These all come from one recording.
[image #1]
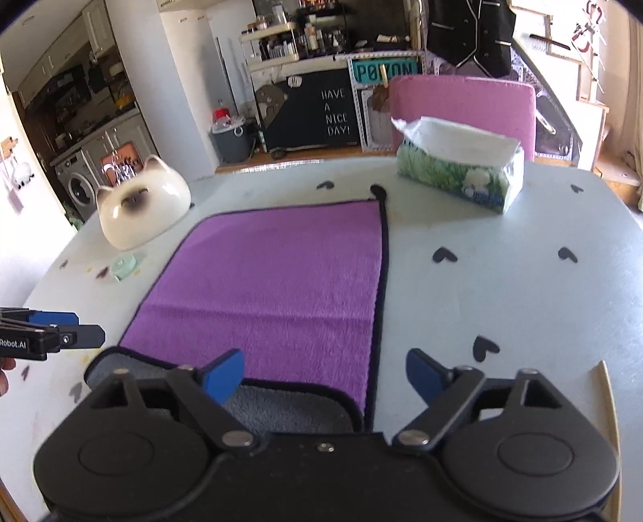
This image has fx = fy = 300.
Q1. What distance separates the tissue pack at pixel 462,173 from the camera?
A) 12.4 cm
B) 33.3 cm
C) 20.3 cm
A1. B)

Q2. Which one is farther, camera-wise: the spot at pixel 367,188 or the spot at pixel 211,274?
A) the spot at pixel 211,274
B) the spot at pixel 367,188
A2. B)

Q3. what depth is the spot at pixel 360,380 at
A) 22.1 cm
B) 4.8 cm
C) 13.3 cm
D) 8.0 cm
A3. A)

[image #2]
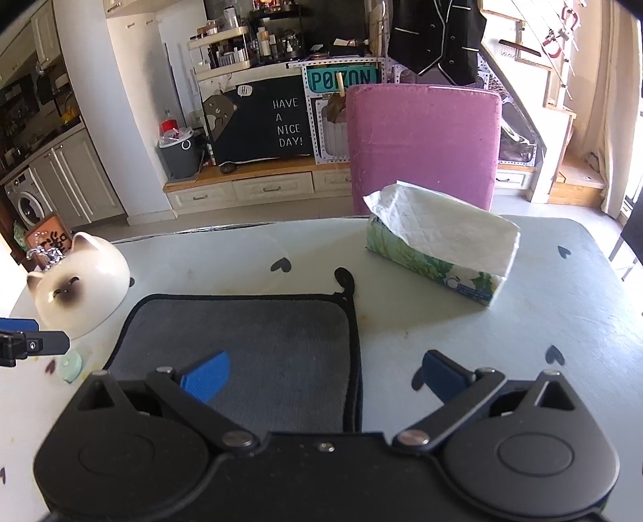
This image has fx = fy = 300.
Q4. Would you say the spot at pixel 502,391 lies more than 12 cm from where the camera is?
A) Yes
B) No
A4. B)

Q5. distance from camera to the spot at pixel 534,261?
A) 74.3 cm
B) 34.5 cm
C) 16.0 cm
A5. B)

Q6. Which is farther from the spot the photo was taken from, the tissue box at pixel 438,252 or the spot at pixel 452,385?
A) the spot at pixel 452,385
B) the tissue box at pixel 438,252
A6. B)

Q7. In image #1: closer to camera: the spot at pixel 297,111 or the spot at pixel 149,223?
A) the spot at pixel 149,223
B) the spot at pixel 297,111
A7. A)

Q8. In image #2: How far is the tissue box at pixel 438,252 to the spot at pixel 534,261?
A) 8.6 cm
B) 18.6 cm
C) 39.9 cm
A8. B)

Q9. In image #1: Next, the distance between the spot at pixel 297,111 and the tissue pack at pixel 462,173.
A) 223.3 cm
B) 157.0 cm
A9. B)

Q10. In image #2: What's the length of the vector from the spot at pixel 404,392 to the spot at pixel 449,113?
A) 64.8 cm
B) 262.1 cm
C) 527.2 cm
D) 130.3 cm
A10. D)

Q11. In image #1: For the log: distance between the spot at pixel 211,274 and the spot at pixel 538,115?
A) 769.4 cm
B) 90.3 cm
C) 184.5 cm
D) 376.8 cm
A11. C)

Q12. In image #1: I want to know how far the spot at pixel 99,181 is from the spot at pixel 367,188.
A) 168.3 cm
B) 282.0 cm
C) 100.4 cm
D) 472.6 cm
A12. B)

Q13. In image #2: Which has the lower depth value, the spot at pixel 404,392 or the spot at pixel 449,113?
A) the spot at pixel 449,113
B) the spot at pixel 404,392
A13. B)

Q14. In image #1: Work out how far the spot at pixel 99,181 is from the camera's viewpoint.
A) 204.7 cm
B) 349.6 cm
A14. A)

